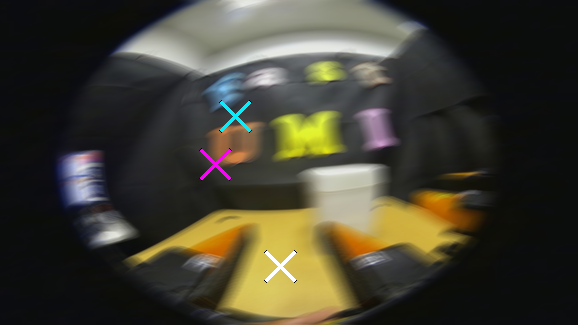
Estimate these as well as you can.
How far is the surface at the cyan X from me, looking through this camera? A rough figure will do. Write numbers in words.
Eighty-four centimetres
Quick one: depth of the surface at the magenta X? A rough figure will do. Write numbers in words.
Eighty-one centimetres
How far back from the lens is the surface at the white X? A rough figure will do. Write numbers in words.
Twenty-nine centimetres
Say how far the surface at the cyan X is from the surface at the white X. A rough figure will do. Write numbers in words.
Ninety-one centimetres
